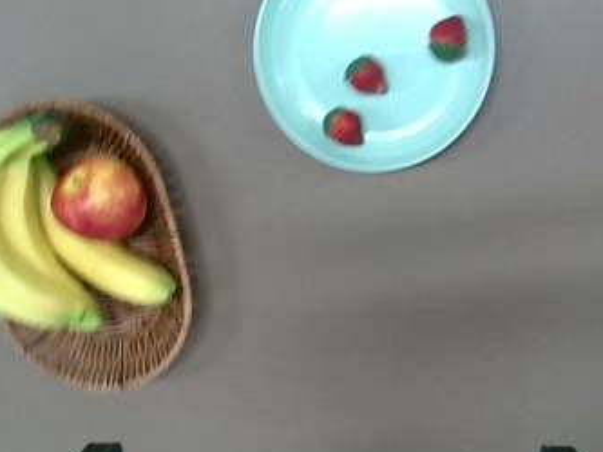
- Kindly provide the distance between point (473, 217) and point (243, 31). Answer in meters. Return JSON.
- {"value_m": 0.256}
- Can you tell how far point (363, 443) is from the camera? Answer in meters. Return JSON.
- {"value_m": 0.679}
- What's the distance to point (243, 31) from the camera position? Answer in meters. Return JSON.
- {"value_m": 0.608}
